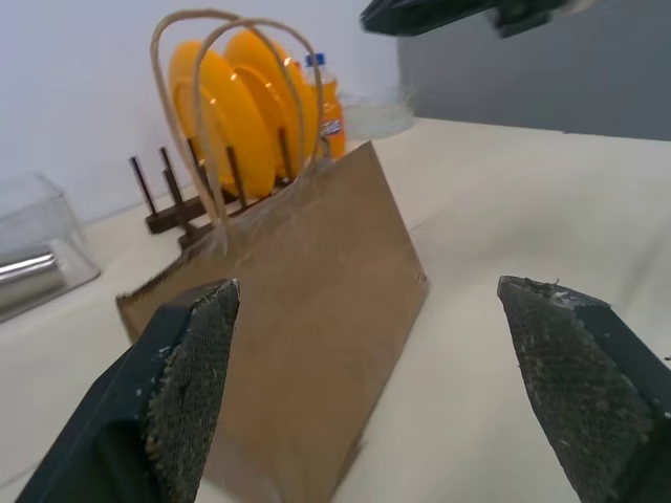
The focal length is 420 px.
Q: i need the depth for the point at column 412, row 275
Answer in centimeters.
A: 30.4 centimeters
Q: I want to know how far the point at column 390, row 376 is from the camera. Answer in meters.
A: 0.256 meters
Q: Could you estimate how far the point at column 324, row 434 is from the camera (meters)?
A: 0.204 meters
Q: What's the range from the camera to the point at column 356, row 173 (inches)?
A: 10.5 inches
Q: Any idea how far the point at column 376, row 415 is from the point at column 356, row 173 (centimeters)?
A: 14.7 centimeters
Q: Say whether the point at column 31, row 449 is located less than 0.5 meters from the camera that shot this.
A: yes
